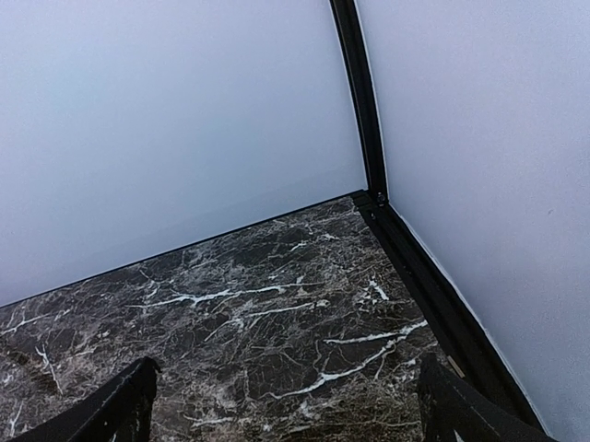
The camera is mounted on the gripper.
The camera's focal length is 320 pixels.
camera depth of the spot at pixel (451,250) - 37.2 centimetres
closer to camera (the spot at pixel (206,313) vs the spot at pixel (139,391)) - the spot at pixel (139,391)
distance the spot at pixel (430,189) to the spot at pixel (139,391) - 40.0 centimetres
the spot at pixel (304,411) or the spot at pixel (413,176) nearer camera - the spot at pixel (304,411)
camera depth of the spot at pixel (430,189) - 38.9 centimetres
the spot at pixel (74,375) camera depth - 36.9 centimetres
